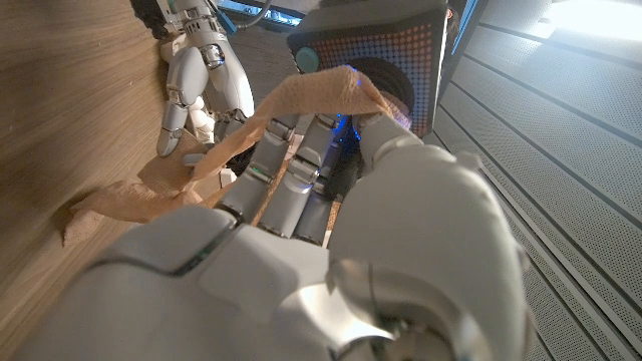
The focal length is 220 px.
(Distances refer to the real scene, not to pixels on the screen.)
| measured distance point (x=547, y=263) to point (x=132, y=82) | 69.8 inches |
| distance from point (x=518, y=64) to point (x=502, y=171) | 30.4 inches |
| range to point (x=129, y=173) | 17.1 inches |
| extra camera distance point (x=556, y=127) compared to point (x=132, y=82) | 34.4 inches |
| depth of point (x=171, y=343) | 1.8 inches |
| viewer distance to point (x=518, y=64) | 64.0 inches |
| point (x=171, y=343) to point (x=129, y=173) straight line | 20.7 inches |
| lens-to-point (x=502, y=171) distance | 59.2 inches |
